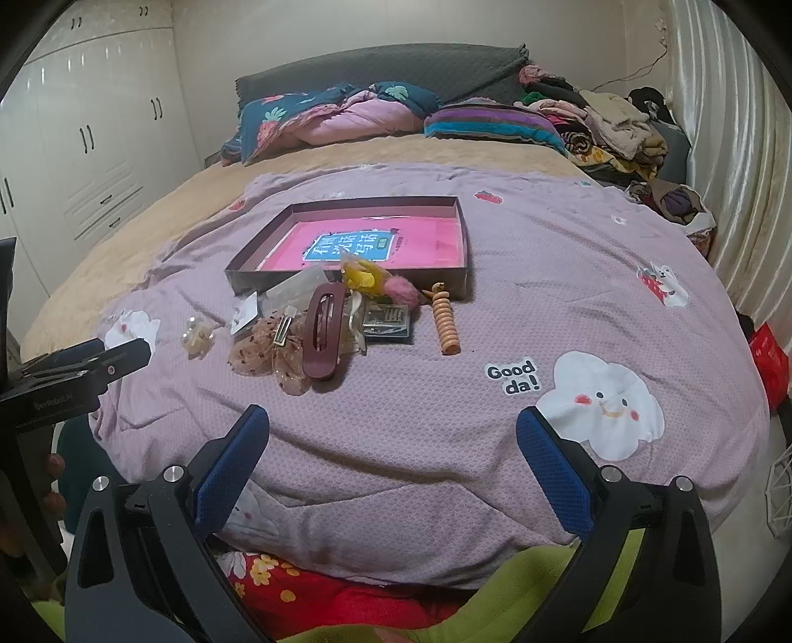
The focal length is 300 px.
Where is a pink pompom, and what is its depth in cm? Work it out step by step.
Location: (397, 289)
Edge pixels: (388, 278), (417, 306)
Span in the image = sqrt((417 - 388)**2 + (306 - 278)**2) = 40 px
True span ~ 4.1 cm
Depth = focal length * true span / span in the image = 300 * 4.1 / 40 = 30.8 cm
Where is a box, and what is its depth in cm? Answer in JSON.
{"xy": [416, 237], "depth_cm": 43.8}
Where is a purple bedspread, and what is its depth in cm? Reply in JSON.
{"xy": [391, 474], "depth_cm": 20.8}
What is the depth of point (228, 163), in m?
1.361
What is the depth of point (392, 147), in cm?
100.5
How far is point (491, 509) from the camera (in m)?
0.189
